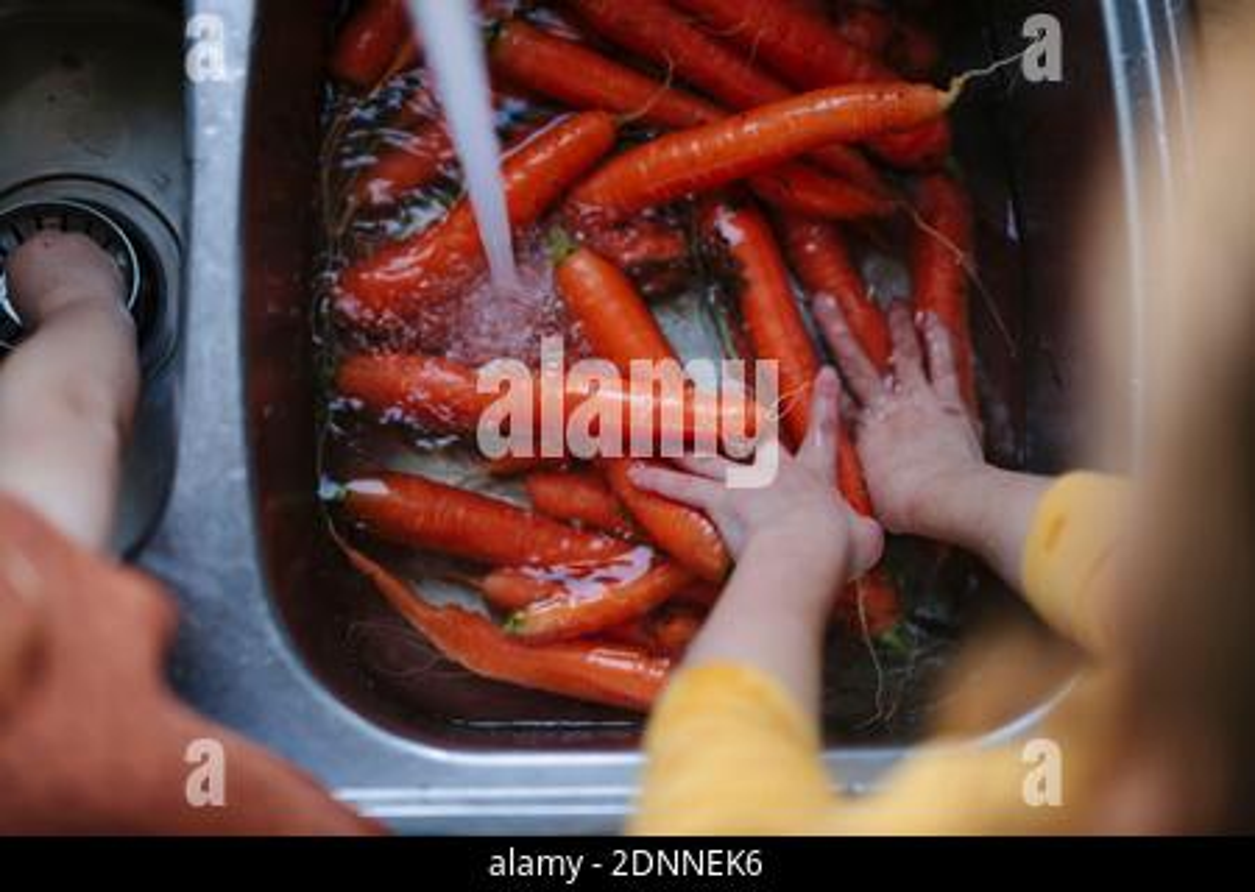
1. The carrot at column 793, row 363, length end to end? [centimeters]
19.0 centimeters.
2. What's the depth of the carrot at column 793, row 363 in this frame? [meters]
Roughly 0.781 meters.
